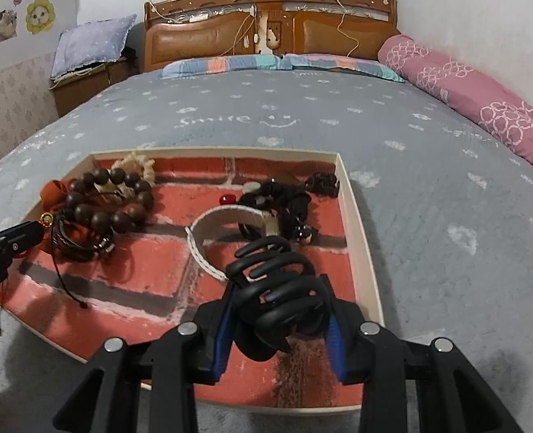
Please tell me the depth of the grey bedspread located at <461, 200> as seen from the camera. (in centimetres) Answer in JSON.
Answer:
{"estimate_cm": 24.6}
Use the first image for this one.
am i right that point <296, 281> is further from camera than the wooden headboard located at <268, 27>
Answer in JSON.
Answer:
{"estimate": false}
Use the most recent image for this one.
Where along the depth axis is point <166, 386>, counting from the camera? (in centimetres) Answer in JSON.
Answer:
{"estimate_cm": 5.0}
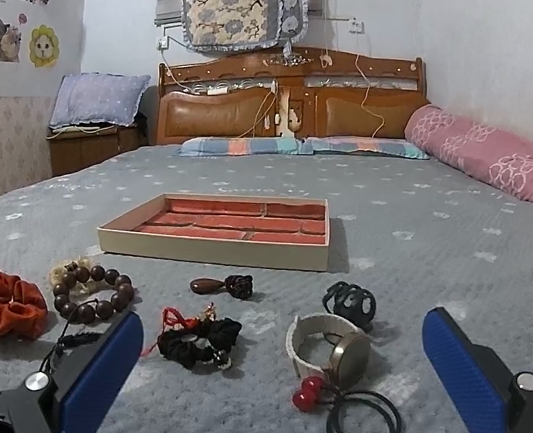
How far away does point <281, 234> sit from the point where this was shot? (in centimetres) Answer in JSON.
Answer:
{"estimate_cm": 53.6}
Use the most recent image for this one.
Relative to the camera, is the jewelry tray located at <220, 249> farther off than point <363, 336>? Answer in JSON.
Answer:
{"estimate": true}
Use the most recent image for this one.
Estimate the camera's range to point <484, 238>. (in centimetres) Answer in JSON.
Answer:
{"estimate_cm": 48.2}
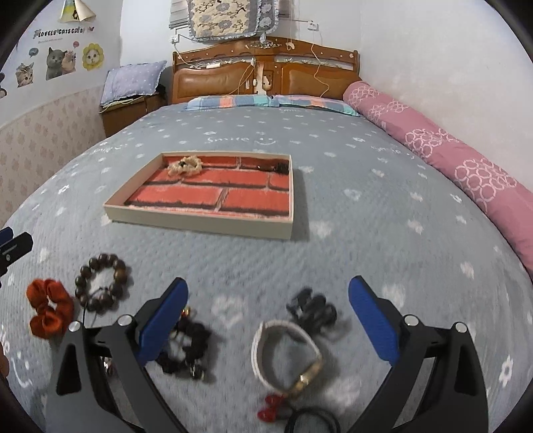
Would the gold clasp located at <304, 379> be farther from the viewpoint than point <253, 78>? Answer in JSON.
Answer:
{"estimate": false}
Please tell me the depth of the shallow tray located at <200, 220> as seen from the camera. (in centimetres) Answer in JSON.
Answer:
{"estimate_cm": 27.4}
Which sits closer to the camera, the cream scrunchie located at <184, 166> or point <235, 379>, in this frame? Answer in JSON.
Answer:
{"estimate": "point <235, 379>"}
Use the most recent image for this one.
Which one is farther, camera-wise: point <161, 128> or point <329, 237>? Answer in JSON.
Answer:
{"estimate": "point <161, 128>"}
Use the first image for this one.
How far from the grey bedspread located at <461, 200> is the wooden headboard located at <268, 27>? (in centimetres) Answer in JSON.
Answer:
{"estimate_cm": 159.6}
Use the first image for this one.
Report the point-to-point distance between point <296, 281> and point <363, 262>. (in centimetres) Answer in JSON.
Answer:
{"estimate_cm": 8.5}
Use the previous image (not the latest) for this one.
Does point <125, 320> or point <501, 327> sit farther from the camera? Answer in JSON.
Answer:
{"estimate": "point <501, 327>"}
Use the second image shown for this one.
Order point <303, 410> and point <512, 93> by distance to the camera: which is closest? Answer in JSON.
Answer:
{"estimate": "point <303, 410>"}
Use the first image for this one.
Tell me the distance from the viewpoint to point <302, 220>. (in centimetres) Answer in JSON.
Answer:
{"estimate_cm": 21.0}
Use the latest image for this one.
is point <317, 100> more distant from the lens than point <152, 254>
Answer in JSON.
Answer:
{"estimate": true}
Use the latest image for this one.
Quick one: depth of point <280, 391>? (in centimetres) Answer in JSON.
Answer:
{"estimate_cm": 12.1}
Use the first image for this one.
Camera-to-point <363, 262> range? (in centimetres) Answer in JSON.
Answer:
{"estimate_cm": 15.6}
